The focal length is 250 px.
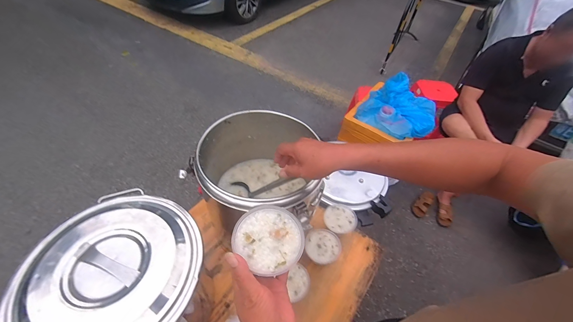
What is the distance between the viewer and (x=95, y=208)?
532 millimetres

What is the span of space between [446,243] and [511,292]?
1772 mm

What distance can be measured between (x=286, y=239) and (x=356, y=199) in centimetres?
61.7

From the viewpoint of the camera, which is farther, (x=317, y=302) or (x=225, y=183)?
(x=225, y=183)

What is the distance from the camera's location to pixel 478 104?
60.15 inches

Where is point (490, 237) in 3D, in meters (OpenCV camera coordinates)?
(1.426, 0.536, 1.758)

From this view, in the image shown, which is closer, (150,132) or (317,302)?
(317,302)

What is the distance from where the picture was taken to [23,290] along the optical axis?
422 millimetres

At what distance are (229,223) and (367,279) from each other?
1.541 feet

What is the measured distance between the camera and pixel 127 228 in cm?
49.8

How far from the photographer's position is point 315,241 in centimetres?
78.9

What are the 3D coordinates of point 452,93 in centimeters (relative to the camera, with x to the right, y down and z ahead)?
(137.3, -55.6, 207.8)

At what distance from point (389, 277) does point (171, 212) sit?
147.3 cm

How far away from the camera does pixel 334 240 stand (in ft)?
2.607

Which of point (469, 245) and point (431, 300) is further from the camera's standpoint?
point (469, 245)

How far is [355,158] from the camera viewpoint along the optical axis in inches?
17.35

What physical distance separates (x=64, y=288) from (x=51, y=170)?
6.567 ft

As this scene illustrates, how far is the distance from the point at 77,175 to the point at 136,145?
45.1 cm

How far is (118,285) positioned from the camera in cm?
43.1

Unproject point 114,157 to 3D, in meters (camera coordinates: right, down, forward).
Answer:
(-1.372, -0.029, 2.010)

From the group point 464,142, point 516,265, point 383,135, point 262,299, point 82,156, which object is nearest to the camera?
point 262,299

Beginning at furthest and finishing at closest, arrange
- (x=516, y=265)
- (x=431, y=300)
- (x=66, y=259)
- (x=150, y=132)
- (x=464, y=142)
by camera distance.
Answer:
(x=150, y=132) → (x=516, y=265) → (x=431, y=300) → (x=66, y=259) → (x=464, y=142)

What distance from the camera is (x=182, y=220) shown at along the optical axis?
0.534 meters
